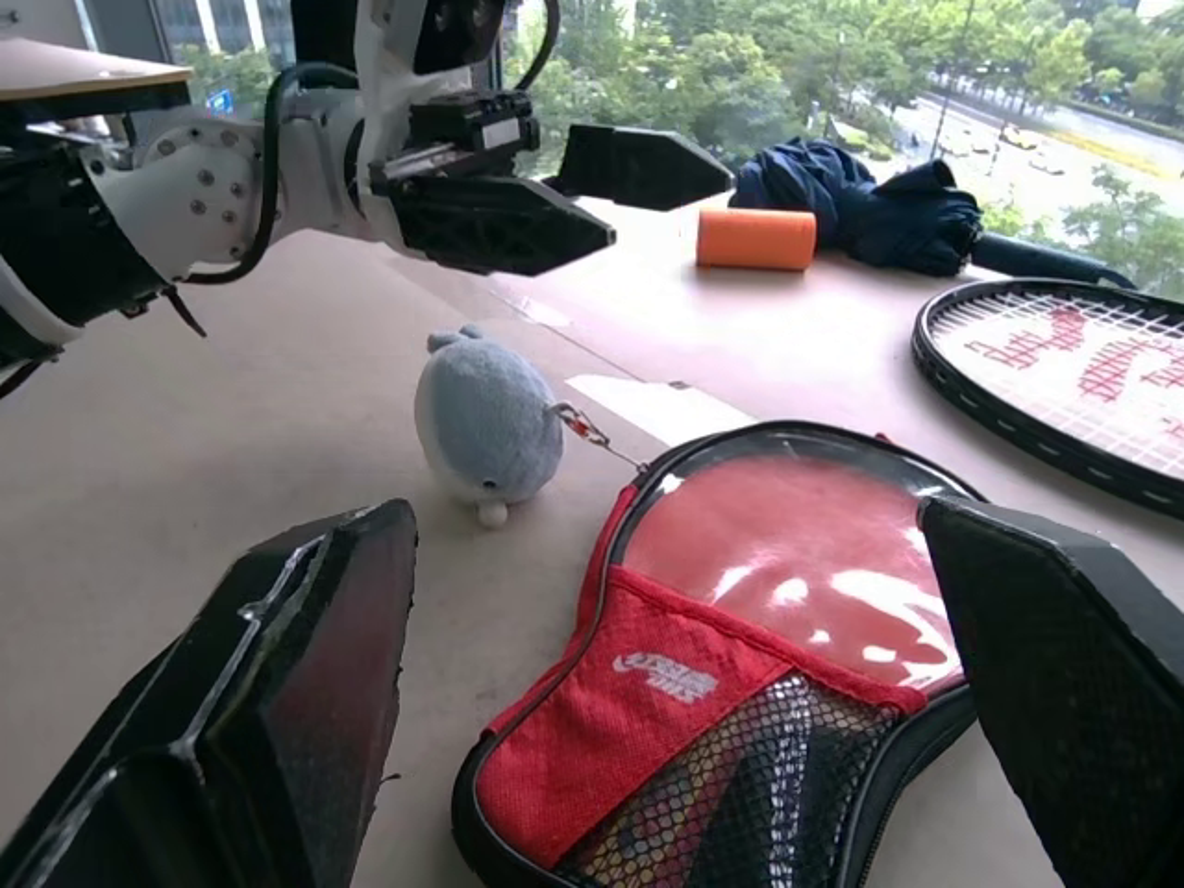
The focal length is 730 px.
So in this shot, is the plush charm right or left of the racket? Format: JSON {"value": "left"}
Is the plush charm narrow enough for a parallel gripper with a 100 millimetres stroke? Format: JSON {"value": true}
